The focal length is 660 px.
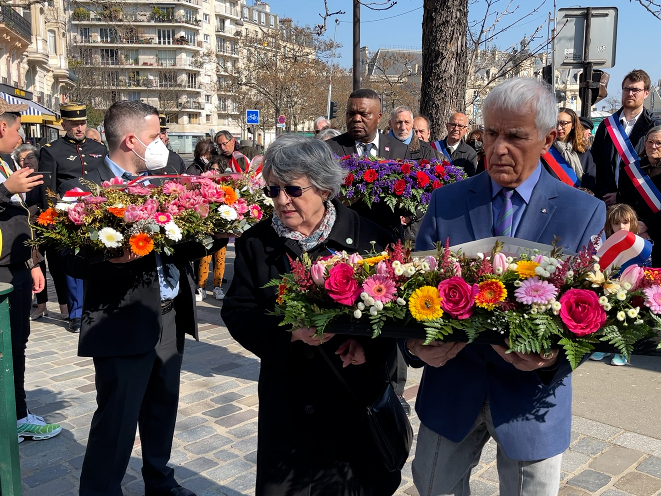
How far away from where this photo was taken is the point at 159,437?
390 cm

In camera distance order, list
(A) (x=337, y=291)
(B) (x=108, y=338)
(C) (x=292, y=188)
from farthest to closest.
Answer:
(B) (x=108, y=338) → (C) (x=292, y=188) → (A) (x=337, y=291)

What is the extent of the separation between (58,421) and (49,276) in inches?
277

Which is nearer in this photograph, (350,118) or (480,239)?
(480,239)

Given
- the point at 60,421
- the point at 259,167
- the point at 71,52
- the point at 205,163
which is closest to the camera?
the point at 259,167

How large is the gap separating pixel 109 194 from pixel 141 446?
62.5 inches

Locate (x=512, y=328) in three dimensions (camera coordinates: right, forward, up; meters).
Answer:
(0.53, 1.91, -0.24)

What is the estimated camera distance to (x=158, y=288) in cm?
367

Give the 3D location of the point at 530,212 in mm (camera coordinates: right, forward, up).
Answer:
(735, 2374, 130)

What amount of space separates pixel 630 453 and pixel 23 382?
14.7 feet

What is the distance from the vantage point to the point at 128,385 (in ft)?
11.7

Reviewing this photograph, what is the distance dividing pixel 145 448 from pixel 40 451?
123cm

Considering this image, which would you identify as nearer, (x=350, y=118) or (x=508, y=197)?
(x=508, y=197)

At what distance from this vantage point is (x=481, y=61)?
60.2 ft

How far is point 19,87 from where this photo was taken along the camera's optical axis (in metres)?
45.3

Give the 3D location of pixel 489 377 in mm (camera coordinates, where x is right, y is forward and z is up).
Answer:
(572, 2344, -468)

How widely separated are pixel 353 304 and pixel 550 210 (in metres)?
0.83

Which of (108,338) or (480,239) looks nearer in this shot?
(480,239)

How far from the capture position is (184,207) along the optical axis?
349 cm

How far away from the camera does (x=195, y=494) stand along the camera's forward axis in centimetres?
394

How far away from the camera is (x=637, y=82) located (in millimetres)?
6681

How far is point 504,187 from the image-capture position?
241 cm

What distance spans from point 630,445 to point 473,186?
2996mm
